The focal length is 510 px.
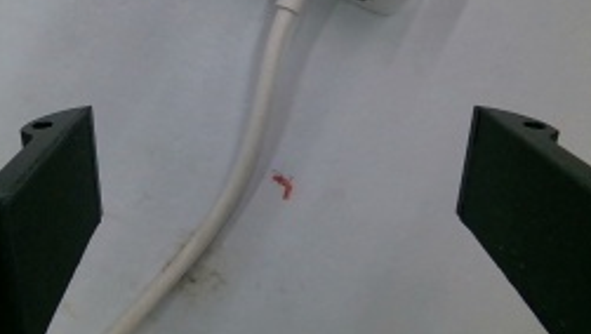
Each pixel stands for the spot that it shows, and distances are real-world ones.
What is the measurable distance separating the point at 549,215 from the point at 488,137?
0.90 inches

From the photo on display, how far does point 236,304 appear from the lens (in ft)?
0.730

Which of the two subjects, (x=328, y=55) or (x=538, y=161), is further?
(x=328, y=55)

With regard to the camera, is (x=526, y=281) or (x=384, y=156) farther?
(x=384, y=156)

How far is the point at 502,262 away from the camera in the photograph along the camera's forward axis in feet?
0.335

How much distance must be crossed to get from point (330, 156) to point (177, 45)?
80 mm

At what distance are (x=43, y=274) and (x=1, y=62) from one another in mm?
164

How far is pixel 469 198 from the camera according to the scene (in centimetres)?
12.0

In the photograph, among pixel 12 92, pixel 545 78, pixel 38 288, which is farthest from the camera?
pixel 545 78

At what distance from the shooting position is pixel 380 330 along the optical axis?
0.753 feet

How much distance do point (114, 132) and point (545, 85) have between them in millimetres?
183

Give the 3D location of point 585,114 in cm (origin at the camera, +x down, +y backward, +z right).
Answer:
(-2.3, -22.9, 12.1)

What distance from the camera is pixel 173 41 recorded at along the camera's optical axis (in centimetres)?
21.0

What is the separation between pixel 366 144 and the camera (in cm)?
22.1

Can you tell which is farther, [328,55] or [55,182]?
[328,55]

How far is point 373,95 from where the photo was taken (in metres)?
0.219

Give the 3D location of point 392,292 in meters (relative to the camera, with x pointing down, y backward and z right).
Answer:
(0.053, -0.228, 0.040)

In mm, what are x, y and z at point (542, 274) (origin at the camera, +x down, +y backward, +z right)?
(17, -90, 40)

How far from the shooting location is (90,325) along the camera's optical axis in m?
0.218

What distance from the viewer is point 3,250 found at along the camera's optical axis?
67 millimetres

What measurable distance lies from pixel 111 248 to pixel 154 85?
0.072 metres

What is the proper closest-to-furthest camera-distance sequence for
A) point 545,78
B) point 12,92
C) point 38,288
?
point 38,288, point 12,92, point 545,78
